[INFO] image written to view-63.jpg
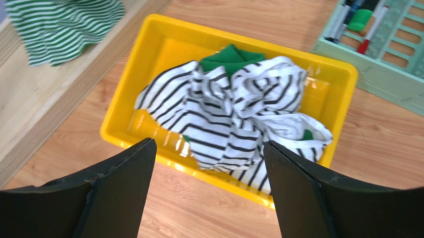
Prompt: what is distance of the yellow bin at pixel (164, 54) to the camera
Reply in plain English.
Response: The yellow bin at pixel (164, 54) sits about 444 mm away.

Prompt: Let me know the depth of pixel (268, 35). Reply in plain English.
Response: Pixel (268, 35) sits about 414 mm away.

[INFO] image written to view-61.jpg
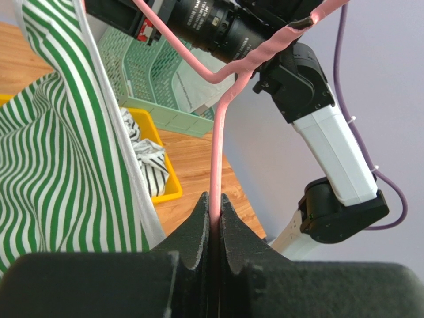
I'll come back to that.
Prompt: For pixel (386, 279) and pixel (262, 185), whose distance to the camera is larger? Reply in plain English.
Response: pixel (262, 185)

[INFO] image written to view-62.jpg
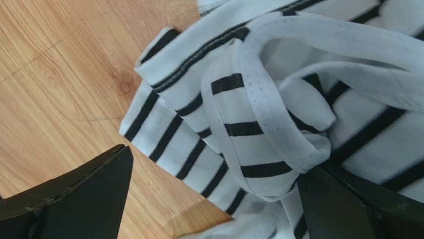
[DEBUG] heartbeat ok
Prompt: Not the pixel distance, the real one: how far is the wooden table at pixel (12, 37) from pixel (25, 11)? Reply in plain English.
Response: The distance is about 17 mm.

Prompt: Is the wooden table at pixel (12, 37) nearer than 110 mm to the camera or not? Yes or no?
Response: No.

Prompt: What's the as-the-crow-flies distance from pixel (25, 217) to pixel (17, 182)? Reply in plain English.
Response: ~159 mm

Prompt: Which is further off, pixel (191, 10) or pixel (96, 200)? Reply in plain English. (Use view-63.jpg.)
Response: Pixel (191, 10), it's more distant.

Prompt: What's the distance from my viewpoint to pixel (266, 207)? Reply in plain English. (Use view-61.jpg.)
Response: About 965 mm from the camera.

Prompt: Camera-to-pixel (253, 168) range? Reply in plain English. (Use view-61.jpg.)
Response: Depth: 985 mm.

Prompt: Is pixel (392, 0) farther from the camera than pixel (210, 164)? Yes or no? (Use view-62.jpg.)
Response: No.

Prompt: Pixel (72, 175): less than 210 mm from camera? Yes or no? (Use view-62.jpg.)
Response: Yes.

